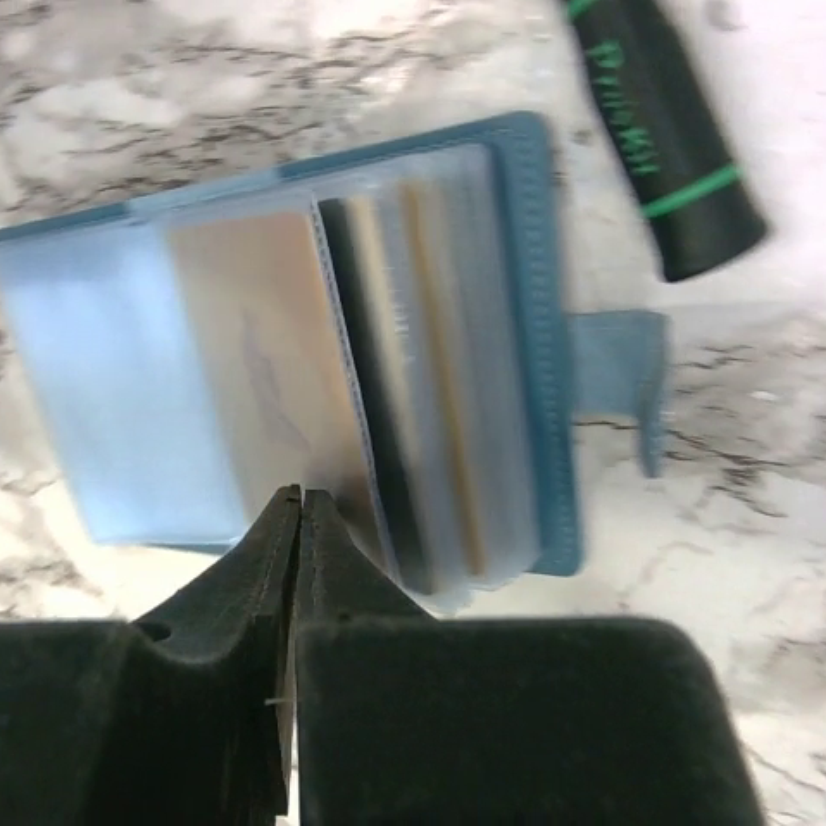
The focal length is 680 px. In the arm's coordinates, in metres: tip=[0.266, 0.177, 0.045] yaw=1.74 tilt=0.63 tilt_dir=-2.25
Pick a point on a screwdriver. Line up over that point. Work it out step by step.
Screwdriver: pixel (699, 212)
Going straight down, the gripper lands at: (363, 447)
Error right in the picture ≈ 0.067 m
Error up in the picture ≈ 0.063 m
Picture right, in the arm's axes = (cos(yaw), sin(yaw)) = (cos(1.74), sin(1.74)) = (-0.168, 0.986)
Picture up, in the arm's axes = (-sin(yaw), cos(yaw)) = (-0.986, -0.168)
Move = error right * picture right + error up * picture up = 0.067 * (-0.168, 0.986) + 0.063 * (-0.986, -0.168) = (-0.073, 0.055) m
Target = tip + move = (0.266, 0.177) + (-0.073, 0.055) = (0.193, 0.232) m
Distance to move = sqrt((-0.073)^2 + 0.055^2) = 0.091 m
Already lined up (within 0.02 m)? 0.091 >= 0.02, so no
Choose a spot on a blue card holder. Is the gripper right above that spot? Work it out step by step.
Blue card holder: pixel (588, 364)
Going straight down, the gripper lands at: (363, 447)
Error right in the picture ≈ 0.052 m
Error up in the picture ≈ 0.030 m
Picture right, in the arm's axes = (cos(yaw), sin(yaw)) = (cos(1.74), sin(1.74)) = (-0.168, 0.986)
Picture up, in the arm's axes = (-sin(yaw), cos(yaw)) = (-0.986, -0.168)
Move = error right * picture right + error up * picture up = 0.052 * (-0.168, 0.986) + 0.030 * (-0.986, -0.168) = (-0.038, 0.046) m
Target = tip + move = (0.266, 0.177) + (-0.038, 0.046) = (0.228, 0.223) m
Distance to move = sqrt((-0.038)^2 + 0.046^2) = 0.060 m
Lined up (within 0.02 m)? 0.060 >= 0.02, so no
